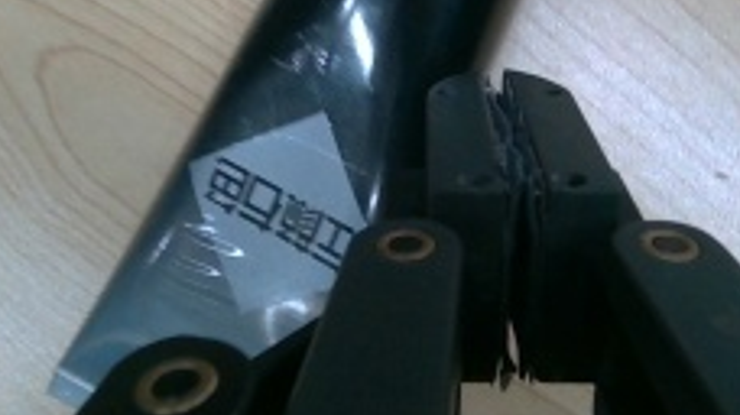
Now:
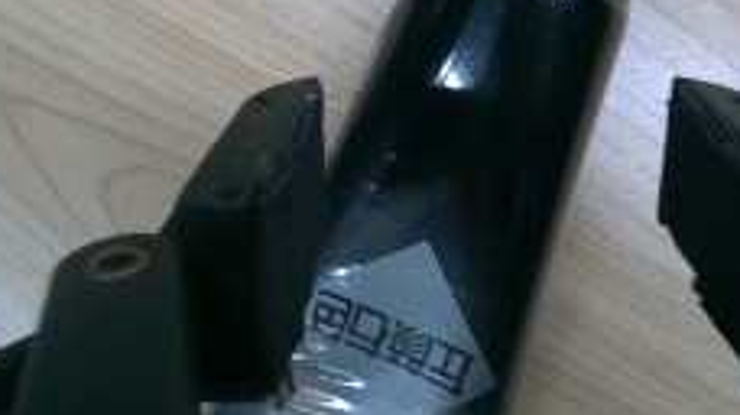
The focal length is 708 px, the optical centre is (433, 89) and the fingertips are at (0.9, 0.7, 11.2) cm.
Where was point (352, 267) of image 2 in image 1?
[251, 137]
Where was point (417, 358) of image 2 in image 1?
[306, 234]
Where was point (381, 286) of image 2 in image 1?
[277, 158]
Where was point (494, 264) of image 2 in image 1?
[391, 140]
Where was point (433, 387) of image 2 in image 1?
[318, 264]
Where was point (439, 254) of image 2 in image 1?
[335, 127]
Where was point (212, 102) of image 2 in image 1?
out of view
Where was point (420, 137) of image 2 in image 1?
[326, 11]
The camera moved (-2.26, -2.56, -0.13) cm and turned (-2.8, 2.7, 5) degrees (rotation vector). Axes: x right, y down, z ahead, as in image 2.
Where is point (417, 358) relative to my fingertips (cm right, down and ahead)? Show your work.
Match in image 1: (306, 234)
Lens distortion: small
With the camera's turn undone = (306, 234) rotated by (2.8, -2.7, -5) degrees = (284, 211)
Parallax in y = 211 - 358 = -147 px
Pixels from centre = 211 - 89 = 122 px
Depth = (focal length * move down - pixels from centre * move ahead) / parallax = (708 * (-2.56) - 122 * (-0.13)) / (-147) = (-1812.48 - (-15.86)) / (-147) = -1796.62 / (-147) = 12.2 cm
Right of the camera = (x - centre x) * depth / focal length = (417 - 433) * 12.2 / 708 = -0.3 cm
Down from the camera = (y - centre y) * depth / focal length = (358 - 89) * 12.2 / 708 = 4.6 cm
From the fingertips = (right, down, depth) - fingertips = (-0.3, 4.6, 12.2) - (0.9, 0.7, 11.2) = (-1.2, 3.9, 1.0) cm
Between the fingers? no
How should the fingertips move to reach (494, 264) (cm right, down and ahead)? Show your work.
Match in image 1: (391, 140)
Lens distortion: small
With the camera's turn undone = (391, 140) rotated by (2.8, -2.7, -5) degrees = (361, 110)
Parallax in y = 110 - 264 = -154 px
Pixels from centre = 110 - 89 = 21 px
Depth = (focal length * move down - pixels from centre * move ahead) / parallax = (708 * (-2.56) - 21 * (-0.13)) / (-154) = (-1812.48 - (-2.73)) / (-154) = -1809.75 / (-154) = 11.8 cm
Right of the camera = (x - centre x) * depth / focal length = (494 - 433) * 11.8 / 708 = 1.0 cm
Down from the camera = (y - centre y) * depth / focal length = (264 - 89) * 11.8 / 708 = 2.9 cm
From the fingertips = (right, down, depth) - fingertips = (1.0, 2.9, 11.8) - (0.9, 0.7, 11.2) = (0.1, 2.2, 0.6) cm
Between the fingers? no
